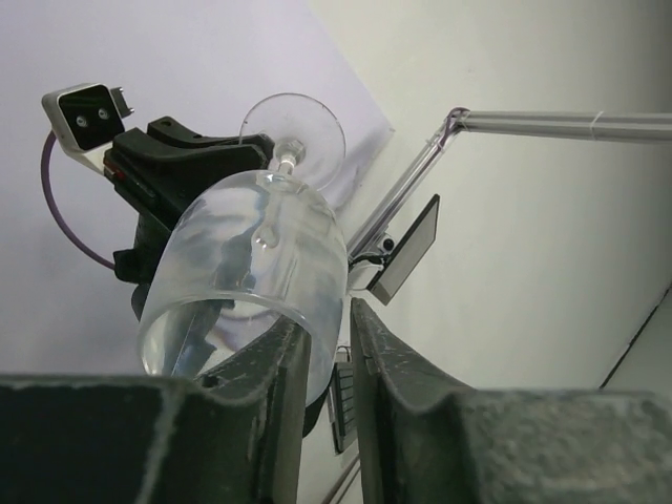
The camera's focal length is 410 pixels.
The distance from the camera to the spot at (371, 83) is 34.5 in.
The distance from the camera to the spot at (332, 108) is 32.7 in.
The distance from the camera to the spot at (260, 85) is 29.0 in.
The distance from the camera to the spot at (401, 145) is 38.6 in.
